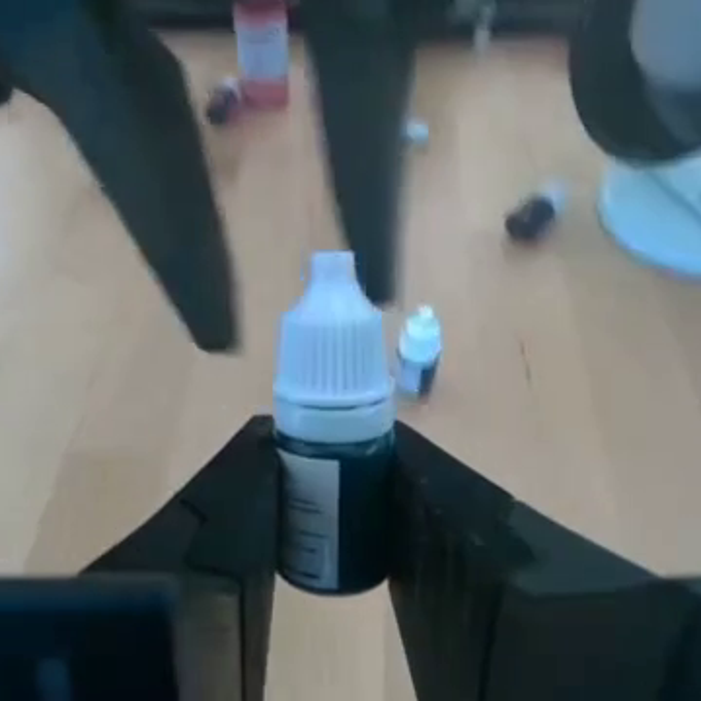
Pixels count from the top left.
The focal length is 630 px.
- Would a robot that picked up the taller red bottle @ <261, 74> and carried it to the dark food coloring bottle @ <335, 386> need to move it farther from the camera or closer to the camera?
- Closer
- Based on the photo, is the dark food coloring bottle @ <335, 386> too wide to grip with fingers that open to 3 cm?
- No
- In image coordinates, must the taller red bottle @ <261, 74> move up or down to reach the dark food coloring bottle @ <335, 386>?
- Down
